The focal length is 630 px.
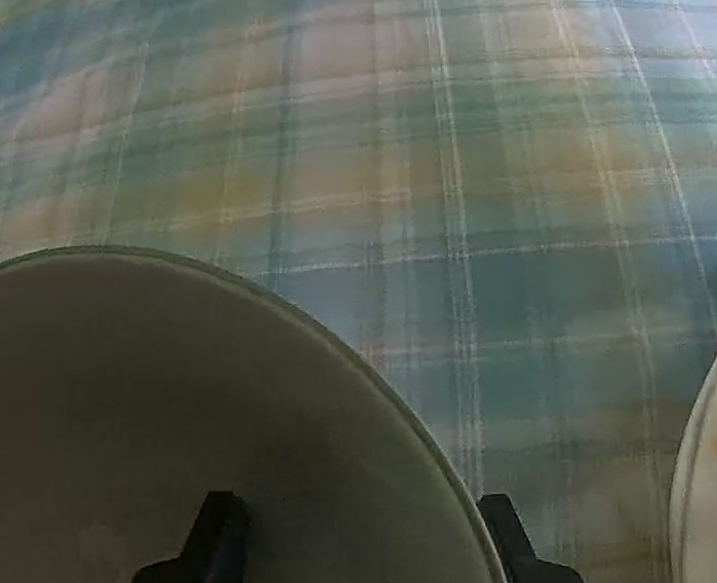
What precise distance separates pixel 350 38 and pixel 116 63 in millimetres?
113

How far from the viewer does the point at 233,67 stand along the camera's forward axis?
25.2 cm

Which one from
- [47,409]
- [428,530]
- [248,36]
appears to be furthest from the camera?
[248,36]

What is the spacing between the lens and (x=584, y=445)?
165 mm

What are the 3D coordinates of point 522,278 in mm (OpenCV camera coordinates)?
(50, -4, 189)

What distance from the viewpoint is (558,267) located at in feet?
0.62

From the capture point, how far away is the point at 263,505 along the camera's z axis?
107 millimetres

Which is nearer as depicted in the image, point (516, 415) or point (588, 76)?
point (516, 415)

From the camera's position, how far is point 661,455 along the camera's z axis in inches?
6.26

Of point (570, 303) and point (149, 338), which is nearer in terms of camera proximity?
point (149, 338)

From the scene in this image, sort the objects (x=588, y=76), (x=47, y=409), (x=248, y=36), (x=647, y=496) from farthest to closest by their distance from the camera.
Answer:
(x=248, y=36) > (x=588, y=76) > (x=647, y=496) > (x=47, y=409)

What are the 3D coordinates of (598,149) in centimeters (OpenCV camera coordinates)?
(8.2, -5.0, 20.4)

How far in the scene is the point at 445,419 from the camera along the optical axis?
17.6cm

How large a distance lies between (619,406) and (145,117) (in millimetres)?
211

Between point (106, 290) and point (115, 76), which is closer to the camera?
point (106, 290)

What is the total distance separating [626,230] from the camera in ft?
0.62

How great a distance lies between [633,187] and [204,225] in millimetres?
147

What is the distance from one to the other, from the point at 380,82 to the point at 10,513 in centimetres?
19.1

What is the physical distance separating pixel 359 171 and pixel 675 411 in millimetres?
128

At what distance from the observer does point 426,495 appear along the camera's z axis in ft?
0.26

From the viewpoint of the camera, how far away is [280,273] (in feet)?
0.67

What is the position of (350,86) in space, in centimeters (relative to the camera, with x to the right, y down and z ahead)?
(-0.3, -7.8, 23.4)

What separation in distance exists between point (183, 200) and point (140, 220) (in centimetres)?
1.8
